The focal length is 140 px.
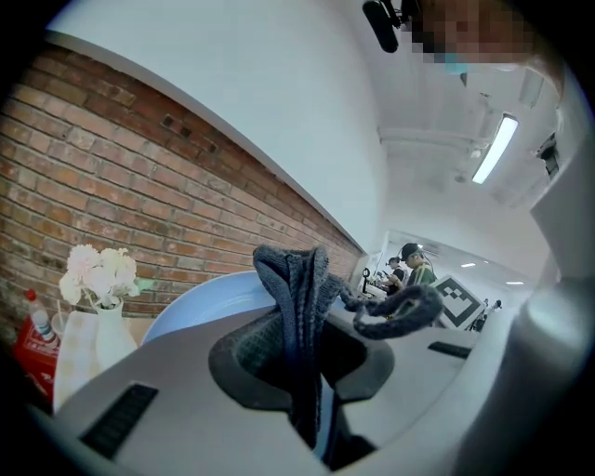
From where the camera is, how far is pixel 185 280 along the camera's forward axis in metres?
0.517

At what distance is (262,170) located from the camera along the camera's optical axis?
2.193 feet

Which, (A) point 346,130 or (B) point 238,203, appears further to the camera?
(A) point 346,130

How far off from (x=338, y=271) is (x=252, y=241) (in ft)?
5.460

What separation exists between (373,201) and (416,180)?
1.615m

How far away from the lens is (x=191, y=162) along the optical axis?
0.419 m

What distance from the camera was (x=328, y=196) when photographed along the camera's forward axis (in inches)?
35.92

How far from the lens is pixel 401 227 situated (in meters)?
2.669

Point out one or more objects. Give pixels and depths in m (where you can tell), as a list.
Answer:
- plate (200, 299): 0.146 m
- cloth (295, 307)

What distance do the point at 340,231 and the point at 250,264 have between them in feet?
3.919

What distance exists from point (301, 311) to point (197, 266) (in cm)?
65.7

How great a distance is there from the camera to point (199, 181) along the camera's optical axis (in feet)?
1.539

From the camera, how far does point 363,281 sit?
7.933 feet

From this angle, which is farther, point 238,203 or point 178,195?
point 238,203

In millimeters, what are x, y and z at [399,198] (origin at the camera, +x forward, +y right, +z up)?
(2632, 2218, 847)

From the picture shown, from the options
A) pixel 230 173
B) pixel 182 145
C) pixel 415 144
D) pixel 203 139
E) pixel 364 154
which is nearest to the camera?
pixel 182 145

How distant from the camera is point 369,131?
117.8cm

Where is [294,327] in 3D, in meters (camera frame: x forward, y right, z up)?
(0.081, -0.002, -0.058)
